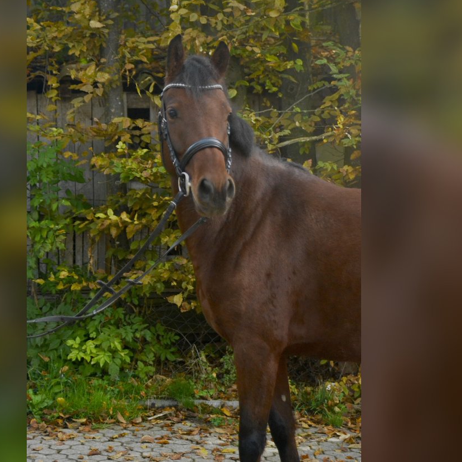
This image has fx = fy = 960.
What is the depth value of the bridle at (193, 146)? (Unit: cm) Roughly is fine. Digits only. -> 375
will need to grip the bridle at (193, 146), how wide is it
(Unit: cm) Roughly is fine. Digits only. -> 28
